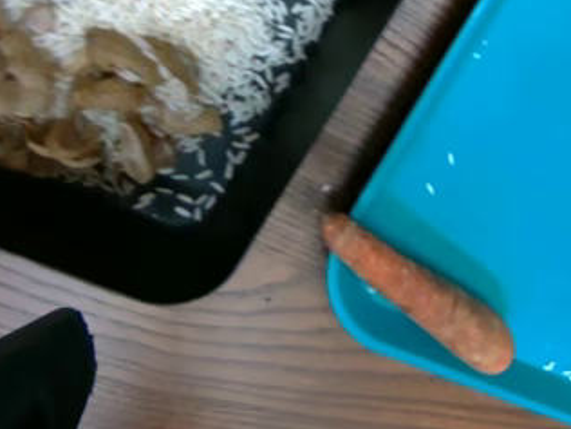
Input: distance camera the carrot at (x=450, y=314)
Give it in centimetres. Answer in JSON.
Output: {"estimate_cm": 24.4}
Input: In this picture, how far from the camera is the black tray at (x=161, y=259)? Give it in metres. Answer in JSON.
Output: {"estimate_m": 0.222}
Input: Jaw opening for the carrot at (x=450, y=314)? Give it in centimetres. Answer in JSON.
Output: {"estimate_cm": 1.8}
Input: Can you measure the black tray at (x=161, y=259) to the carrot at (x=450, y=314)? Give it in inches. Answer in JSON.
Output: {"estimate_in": 4.6}
